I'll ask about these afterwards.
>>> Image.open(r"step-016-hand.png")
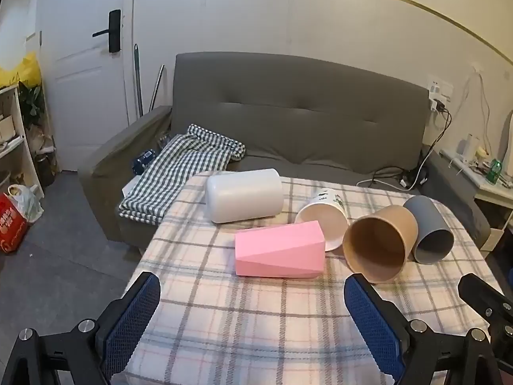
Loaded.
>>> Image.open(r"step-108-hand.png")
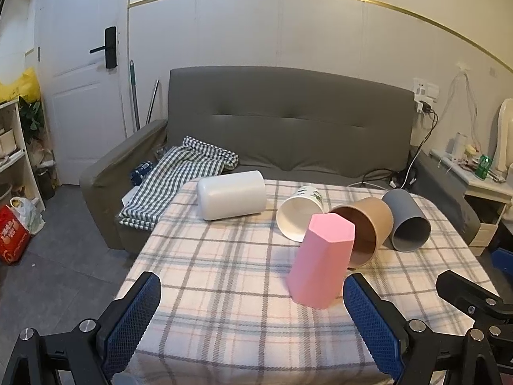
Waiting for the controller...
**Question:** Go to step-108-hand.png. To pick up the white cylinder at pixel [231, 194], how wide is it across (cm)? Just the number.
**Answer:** 6.9

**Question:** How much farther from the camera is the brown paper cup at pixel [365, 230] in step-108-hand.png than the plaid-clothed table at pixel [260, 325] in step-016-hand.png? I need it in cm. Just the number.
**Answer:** 13.1

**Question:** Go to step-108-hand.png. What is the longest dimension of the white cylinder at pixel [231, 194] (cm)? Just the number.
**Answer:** 10.8

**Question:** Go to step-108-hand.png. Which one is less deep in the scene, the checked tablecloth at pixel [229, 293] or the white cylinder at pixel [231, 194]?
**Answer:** checked tablecloth

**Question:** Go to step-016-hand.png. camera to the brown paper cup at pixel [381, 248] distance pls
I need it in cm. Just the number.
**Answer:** 32.5

